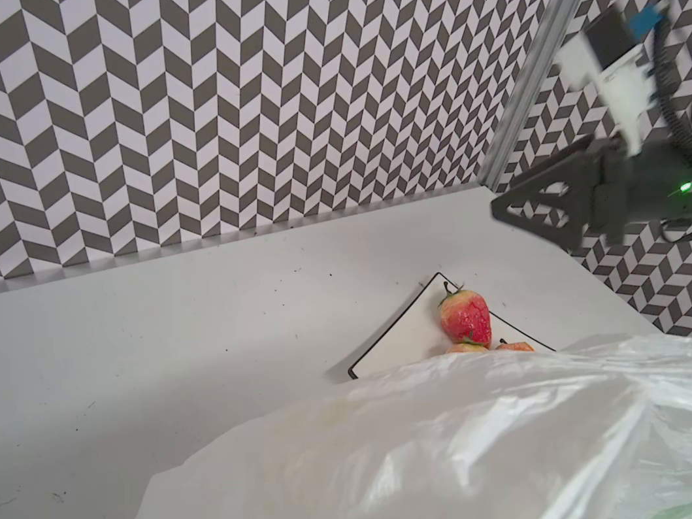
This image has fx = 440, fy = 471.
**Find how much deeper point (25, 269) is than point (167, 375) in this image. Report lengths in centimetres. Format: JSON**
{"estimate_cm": 6.4}

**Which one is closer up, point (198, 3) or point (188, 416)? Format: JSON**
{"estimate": "point (188, 416)"}

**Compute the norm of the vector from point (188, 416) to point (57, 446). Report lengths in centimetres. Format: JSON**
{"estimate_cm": 9.6}

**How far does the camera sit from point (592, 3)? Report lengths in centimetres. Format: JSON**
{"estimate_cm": 70.9}

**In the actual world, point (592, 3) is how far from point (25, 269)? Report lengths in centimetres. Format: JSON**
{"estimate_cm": 81.8}

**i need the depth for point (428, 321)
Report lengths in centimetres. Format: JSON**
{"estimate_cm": 52.7}

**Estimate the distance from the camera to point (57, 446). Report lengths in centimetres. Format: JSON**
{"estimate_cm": 33.1}

